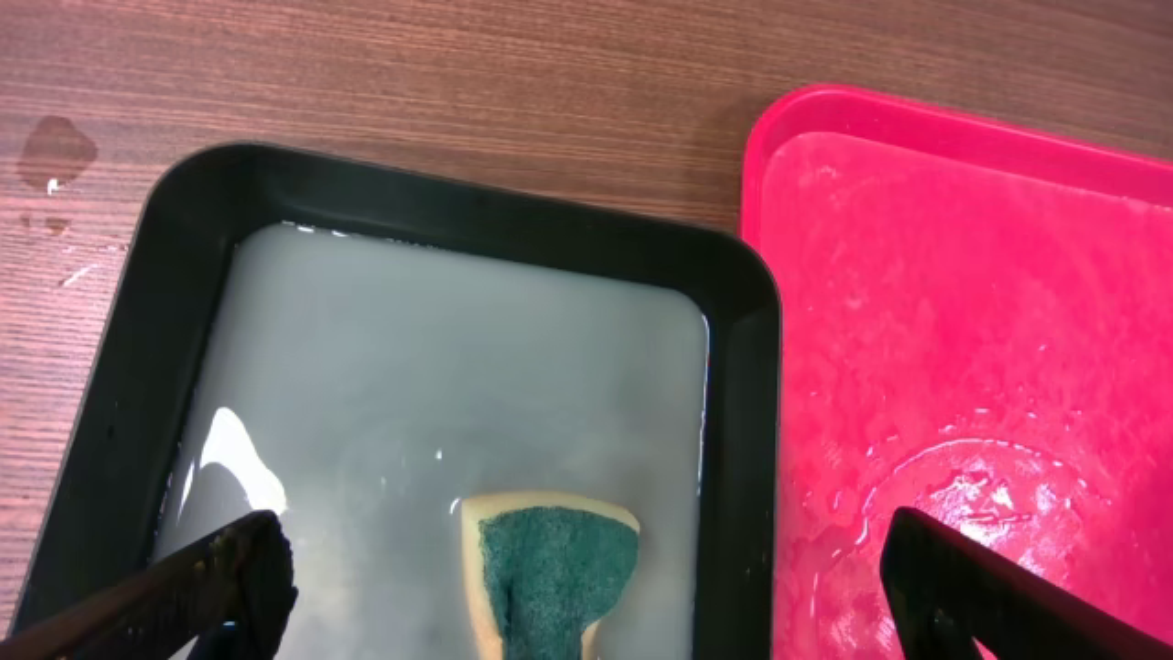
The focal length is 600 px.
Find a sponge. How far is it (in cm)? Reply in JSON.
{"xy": [587, 561], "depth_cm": 16.9}
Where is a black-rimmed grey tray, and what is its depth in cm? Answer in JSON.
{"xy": [745, 422], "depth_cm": 19.6}
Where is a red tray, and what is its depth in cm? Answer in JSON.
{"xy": [970, 314], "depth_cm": 25.1}
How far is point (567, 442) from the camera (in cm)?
20.5
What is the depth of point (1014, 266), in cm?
26.2
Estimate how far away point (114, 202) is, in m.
0.197
